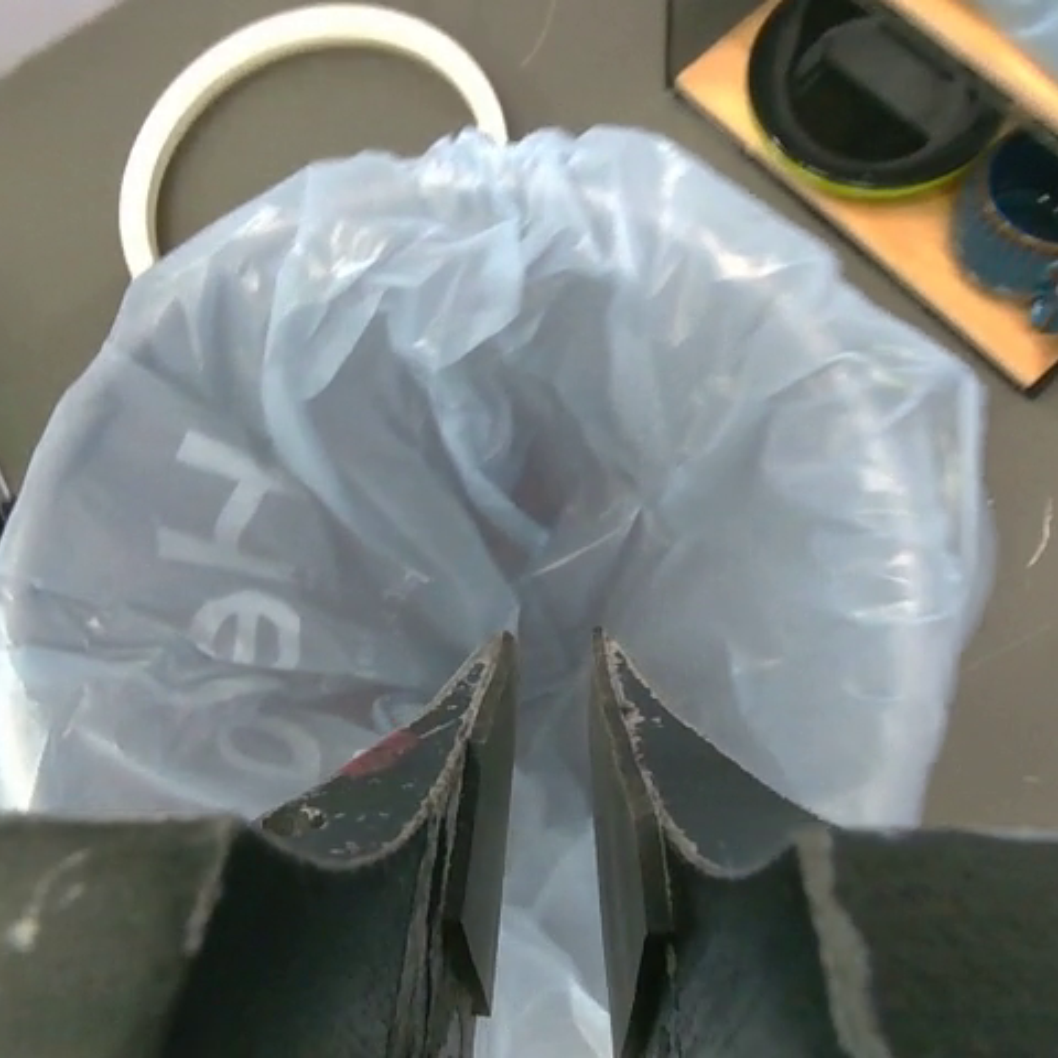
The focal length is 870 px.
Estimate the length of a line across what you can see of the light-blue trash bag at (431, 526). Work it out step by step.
Physical size ≈ 24.4 cm
Opposite edges: (97, 362), (927, 771)
Size in the image = sqrt((927 - 97)^2 + (771 - 362)^2) = 925 px
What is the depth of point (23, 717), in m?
0.225
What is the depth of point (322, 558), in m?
0.303
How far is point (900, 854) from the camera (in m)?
0.033
